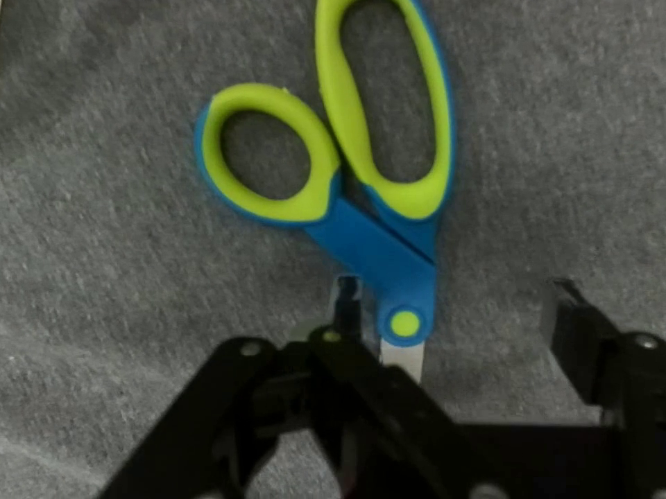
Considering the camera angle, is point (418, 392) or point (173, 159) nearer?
point (418, 392)

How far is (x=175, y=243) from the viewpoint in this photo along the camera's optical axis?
18.6cm

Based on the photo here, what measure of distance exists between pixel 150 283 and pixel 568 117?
157 millimetres

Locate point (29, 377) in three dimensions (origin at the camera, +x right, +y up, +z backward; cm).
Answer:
(-11.8, -5.0, -20.7)

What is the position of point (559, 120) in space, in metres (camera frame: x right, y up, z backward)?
(0.075, 0.043, -0.164)

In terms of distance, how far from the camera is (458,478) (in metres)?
0.07

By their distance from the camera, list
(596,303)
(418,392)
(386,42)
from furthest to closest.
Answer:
(596,303) > (386,42) > (418,392)

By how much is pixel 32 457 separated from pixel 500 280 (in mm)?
203

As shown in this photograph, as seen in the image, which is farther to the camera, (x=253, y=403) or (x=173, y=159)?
(x=173, y=159)

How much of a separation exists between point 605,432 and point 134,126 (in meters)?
0.16

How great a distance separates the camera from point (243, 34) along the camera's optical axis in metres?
0.16

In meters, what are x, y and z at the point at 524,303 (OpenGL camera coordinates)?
(0.072, -0.020, -0.185)

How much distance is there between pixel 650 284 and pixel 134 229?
0.617 ft

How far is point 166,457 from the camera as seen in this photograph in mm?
85

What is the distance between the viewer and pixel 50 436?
21.5cm

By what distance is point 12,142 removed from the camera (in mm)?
178

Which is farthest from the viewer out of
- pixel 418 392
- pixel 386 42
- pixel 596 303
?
pixel 596 303

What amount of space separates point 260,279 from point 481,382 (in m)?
0.10

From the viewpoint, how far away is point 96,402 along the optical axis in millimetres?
209

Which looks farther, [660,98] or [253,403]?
[660,98]

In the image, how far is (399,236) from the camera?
173mm

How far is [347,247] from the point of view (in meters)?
0.17

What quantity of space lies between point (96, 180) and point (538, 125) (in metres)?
0.15
